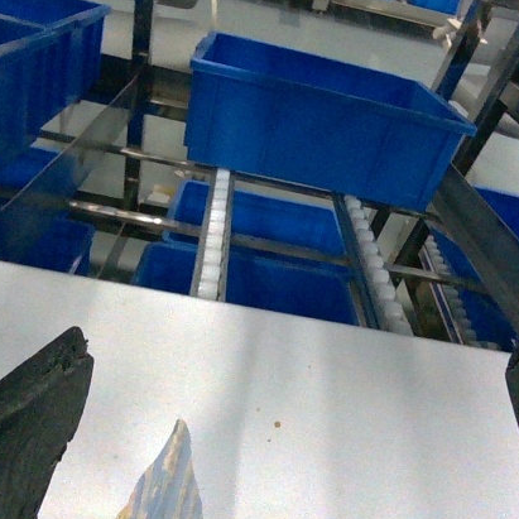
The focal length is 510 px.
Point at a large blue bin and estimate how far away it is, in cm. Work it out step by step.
Position in the image: (277, 113)
Edges: (191, 93), (453, 153)
Size in pixels = √((453 − 191)² + (153 − 93)²) = 269 px
Real size ≈ 44.2 cm
Distance = focal length × real size / size in pixels = 510 × 44.2 / 269 = 83.8 cm
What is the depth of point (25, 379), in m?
0.08
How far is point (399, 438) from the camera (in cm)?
40.0
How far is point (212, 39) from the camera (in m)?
0.95
